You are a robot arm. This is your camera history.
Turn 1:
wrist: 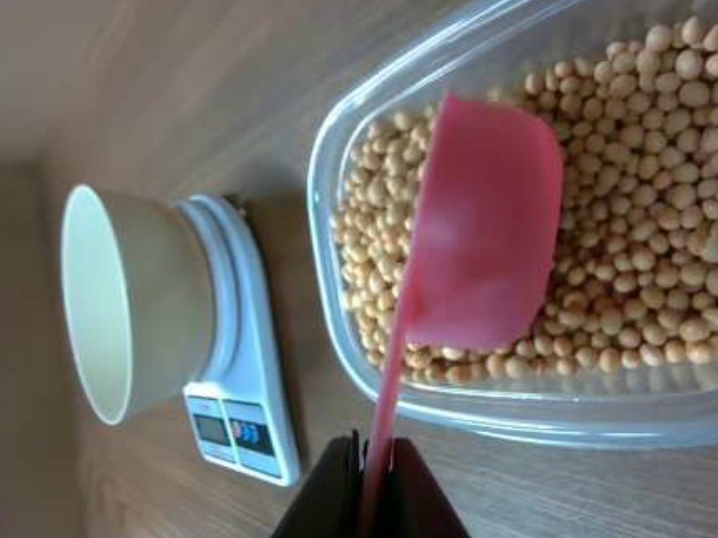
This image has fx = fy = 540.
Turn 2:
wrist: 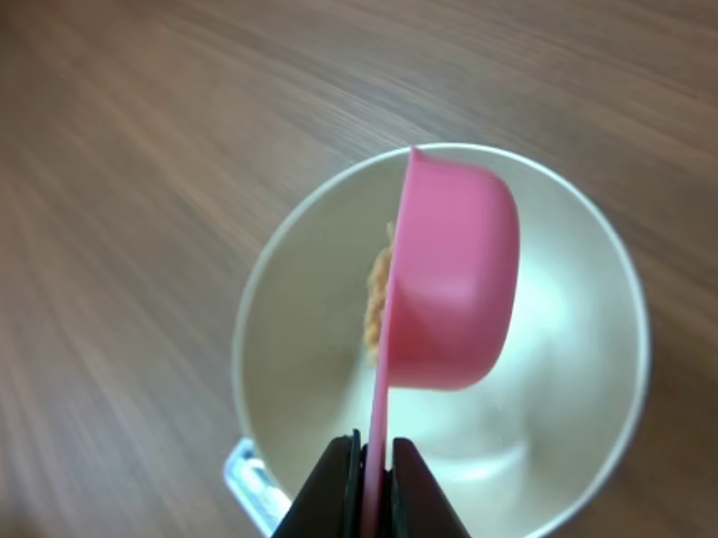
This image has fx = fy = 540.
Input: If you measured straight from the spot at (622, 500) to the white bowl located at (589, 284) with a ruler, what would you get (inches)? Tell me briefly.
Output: They're about 4.4 inches apart.
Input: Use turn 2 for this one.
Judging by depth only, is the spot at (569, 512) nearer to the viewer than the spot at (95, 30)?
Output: Yes.
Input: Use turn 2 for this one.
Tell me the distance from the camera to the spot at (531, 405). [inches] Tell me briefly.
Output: Approximately 9.5 inches.
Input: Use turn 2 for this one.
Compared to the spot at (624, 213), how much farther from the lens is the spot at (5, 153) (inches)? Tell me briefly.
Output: Roughly 11.4 inches farther from the camera.
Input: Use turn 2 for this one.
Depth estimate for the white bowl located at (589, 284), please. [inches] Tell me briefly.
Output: It's roughly 8.6 inches from the lens.
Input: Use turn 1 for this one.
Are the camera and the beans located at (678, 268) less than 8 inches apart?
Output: Yes.
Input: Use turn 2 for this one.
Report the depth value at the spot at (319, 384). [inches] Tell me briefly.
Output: It's roughly 10.8 inches from the lens.
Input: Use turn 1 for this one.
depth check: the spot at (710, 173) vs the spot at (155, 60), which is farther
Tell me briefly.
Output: The spot at (155, 60), I'd say.
